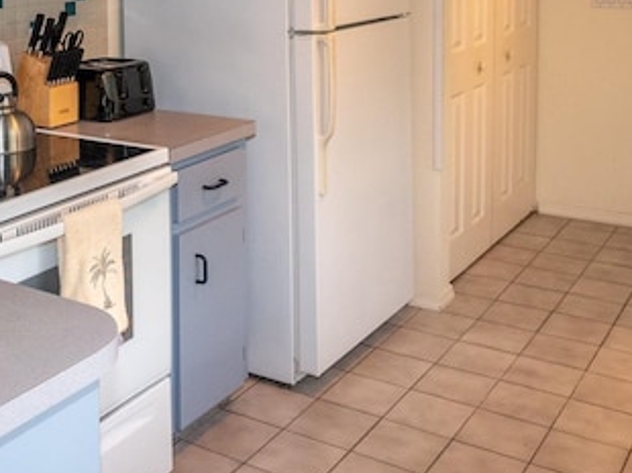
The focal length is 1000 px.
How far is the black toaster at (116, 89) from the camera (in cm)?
309.2
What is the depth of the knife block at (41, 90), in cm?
294.3
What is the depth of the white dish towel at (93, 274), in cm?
231.2
